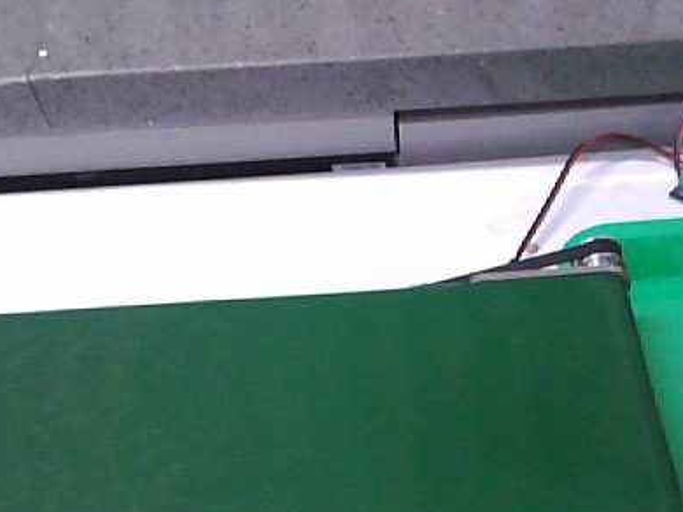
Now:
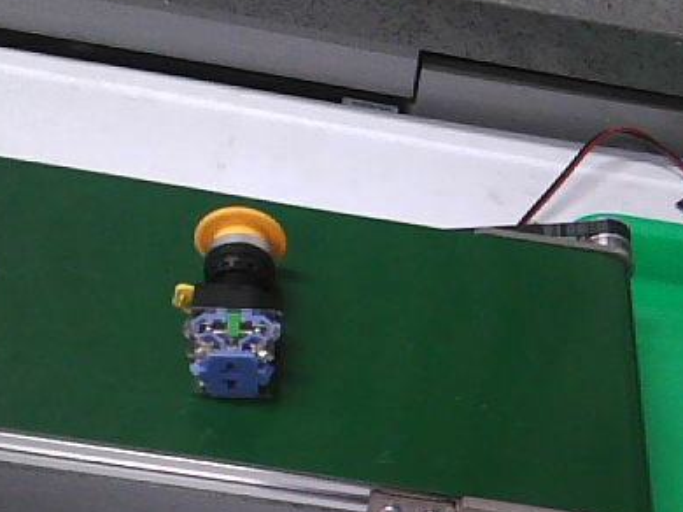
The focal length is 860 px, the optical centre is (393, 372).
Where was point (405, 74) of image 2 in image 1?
[384, 133]
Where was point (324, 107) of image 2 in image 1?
[316, 180]
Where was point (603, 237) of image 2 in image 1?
[595, 257]
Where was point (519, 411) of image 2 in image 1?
[541, 448]
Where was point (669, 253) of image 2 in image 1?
[668, 249]
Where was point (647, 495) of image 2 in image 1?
[677, 503]
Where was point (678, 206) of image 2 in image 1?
[671, 196]
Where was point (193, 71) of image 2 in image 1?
[191, 174]
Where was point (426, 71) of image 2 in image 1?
[403, 125]
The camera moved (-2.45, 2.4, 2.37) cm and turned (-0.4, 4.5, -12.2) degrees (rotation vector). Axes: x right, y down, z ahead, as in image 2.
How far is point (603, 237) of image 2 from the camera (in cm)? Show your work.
Match in image 1: (595, 257)
Lens distortion: small
With the camera's turn undone = (595, 257) rotated by (0.4, -4.5, 12.2) degrees = (545, 290)
Shift in x = 545 - 603 = -58 px
Pixels from centre = 545 - 393 = 152 px
Depth = (focal length × move right - pixels from centre × move ahead) / shift = (860 × (-2.45) - 152 × 2.37) / (-58) = (-2107 - 360.24) / (-58) = -2467.24 / (-58) = 42.5 cm
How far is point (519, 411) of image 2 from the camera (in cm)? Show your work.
Match in image 1: (541, 448)
Lens distortion: small
With the camera's turn undone = (541, 448) rotated by (0.4, -4.5, 12.2) degrees = (454, 463)
Shift in x = 454 - 519 = -65 px
Pixels from centre = 454 - 393 = 61 px
Depth = (focal length × move right - pixels from centre × move ahead) / shift = (860 × (-2.45) - 61 × 2.37) / (-65) = (-2107 - 144.57) / (-65) = -2251.57 / (-65) = 34.6 cm
